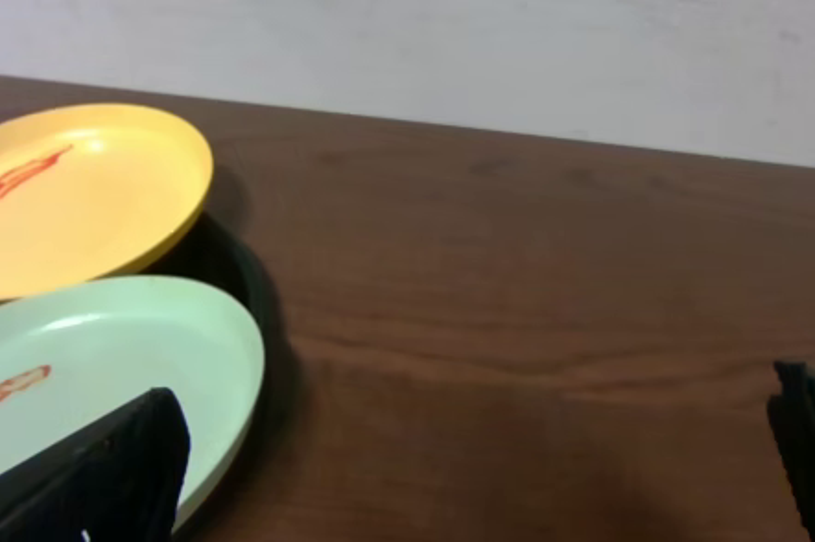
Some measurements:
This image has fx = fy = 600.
How long is a straight line from the fingertips to the plate at pixel x=19, y=375 (centimeters)? Digits only.
28.4
